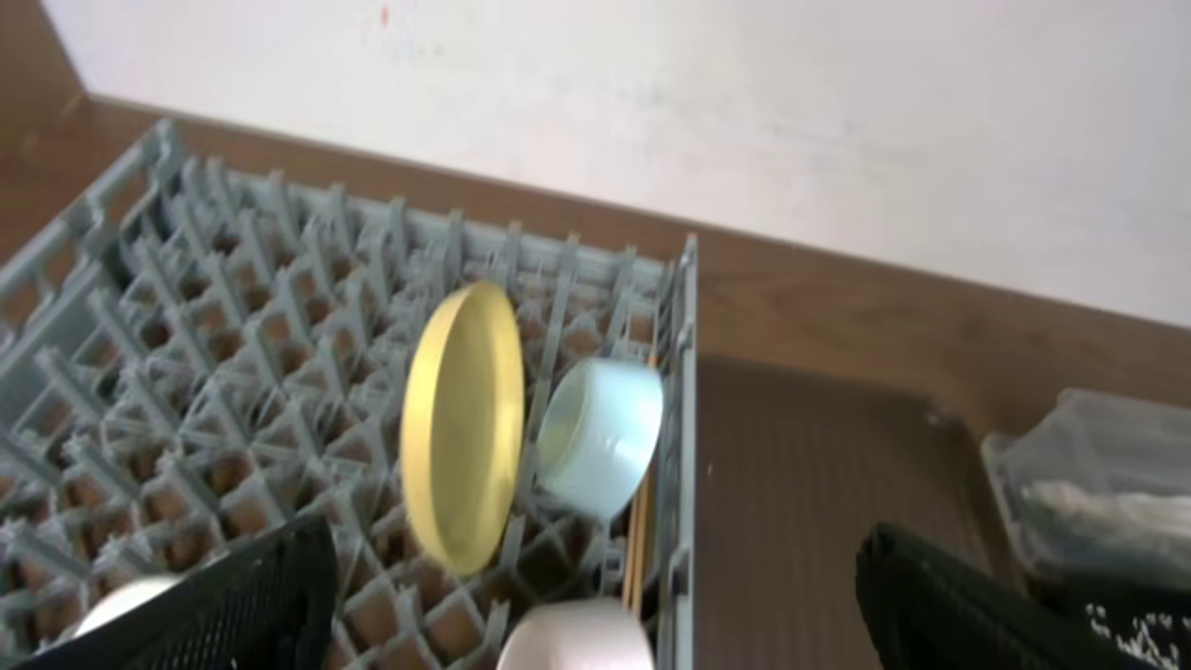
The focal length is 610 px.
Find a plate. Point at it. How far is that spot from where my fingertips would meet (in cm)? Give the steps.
Where the fingertips would meet: pixel (594, 549), depth ≈ 9.5 cm
Plate: pixel (466, 389), depth ≈ 41.4 cm
Ahead = object depth - fingertip depth = 41.4 - 9.5 = 31.9 cm
Right of the fingertips ≈ -9.1 cm
Down from the fingertips ≈ 0.3 cm
Straight-line distance = √(ahead² + right² + down²) = √(31.9² + (-9.1)² + 0.3²) = 33.2 cm
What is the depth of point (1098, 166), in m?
0.628
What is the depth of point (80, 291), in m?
0.461
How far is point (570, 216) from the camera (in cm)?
70.0
